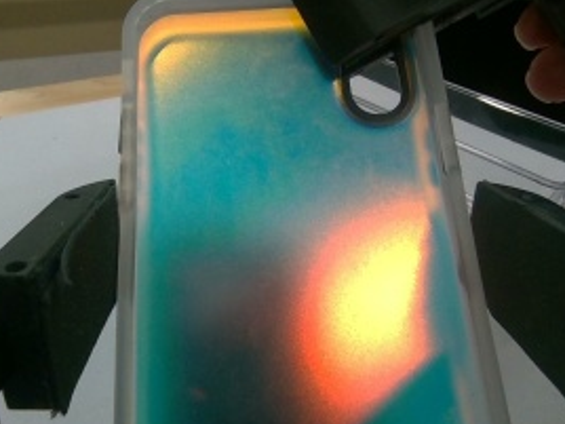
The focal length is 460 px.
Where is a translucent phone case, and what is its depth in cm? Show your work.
Pixel: (306, 344)
Opposite edges: (123, 219), (464, 219)
Apparent span = 464 - 123 = 341 px
Physical span ≈ 6.4 cm
Distance from the camera = focal length * physical span / apparent span = 460 * 6.4 / 341 = 8.6 cm
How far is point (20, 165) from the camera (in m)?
0.310
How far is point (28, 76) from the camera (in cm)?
139.1
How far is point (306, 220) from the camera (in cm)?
8.7
